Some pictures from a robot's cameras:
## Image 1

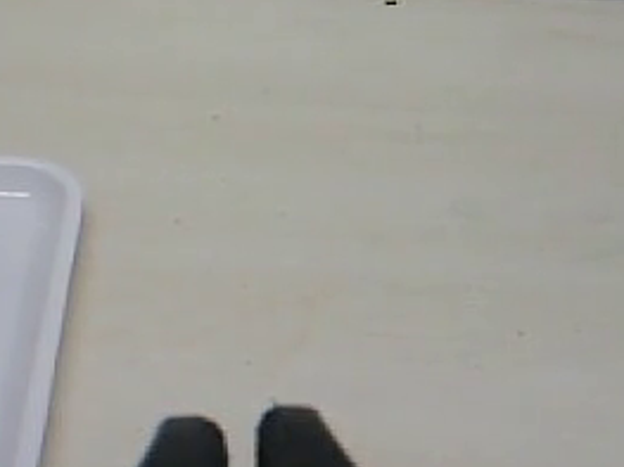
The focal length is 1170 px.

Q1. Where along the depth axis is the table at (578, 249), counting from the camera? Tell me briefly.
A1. The depth of the table at (578, 249) is 47.3 centimeters.

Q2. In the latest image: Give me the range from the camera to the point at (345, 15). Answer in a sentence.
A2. The point at (345, 15) appears at a camera distance of 62.3 centimeters.

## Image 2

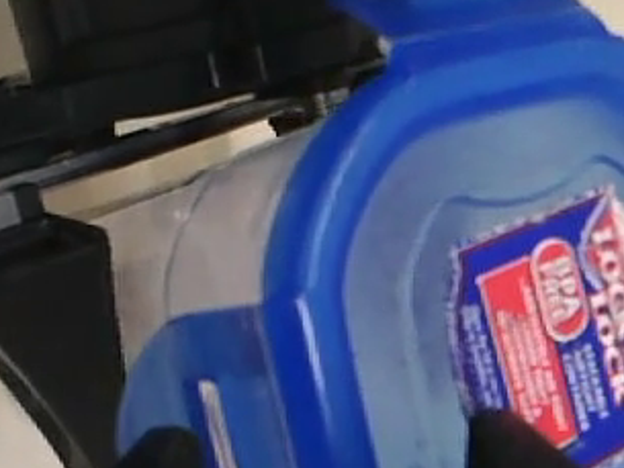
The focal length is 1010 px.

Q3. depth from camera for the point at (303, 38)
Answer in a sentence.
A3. From where the picture was taken, the point at (303, 38) is about 15.4 centimeters away.

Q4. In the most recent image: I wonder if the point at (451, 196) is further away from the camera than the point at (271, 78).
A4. no

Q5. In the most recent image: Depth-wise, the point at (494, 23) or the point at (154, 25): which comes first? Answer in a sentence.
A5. Between the point at (494, 23) and the point at (154, 25), the one that comes first in depth is the point at (494, 23).

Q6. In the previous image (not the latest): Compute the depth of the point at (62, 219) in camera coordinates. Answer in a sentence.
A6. In camera coordinates, the point at (62, 219) has a depth of 44.6 centimeters.

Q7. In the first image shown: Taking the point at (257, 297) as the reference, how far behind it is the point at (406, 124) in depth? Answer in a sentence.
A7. The depth offset of the point at (406, 124) relative to the point at (257, 297) is 10.8 centimeters.

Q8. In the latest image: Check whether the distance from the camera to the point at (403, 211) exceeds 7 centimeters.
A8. yes

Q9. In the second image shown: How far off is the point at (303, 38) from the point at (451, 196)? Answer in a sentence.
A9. The distance separating the point at (451, 196) and the point at (303, 38) is roughly 4.7 centimeters.

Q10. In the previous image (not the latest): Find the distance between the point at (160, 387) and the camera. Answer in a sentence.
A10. In camera coordinates, the point at (160, 387) has a depth of 38.8 centimeters.

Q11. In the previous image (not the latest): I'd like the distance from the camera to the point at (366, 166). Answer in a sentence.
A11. The distance from the camera to the point at (366, 166) is 50.7 centimeters.

